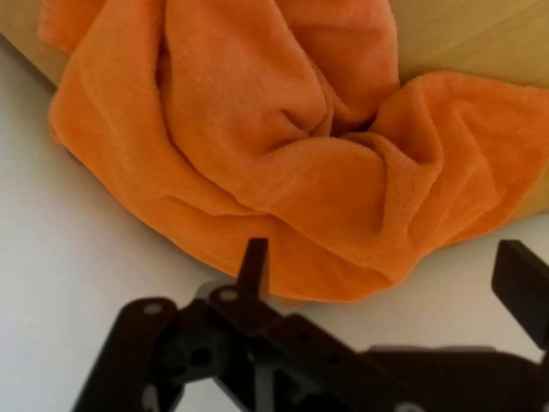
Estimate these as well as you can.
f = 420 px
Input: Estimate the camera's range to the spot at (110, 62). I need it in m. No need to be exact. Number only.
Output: 0.26
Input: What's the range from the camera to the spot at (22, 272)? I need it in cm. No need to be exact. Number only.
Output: 32
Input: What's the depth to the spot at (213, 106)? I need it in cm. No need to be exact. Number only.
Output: 25
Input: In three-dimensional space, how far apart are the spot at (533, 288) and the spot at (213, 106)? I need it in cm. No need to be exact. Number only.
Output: 19
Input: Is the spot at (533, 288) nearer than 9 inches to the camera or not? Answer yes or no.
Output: Yes.
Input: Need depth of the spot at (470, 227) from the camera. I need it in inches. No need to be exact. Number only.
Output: 16
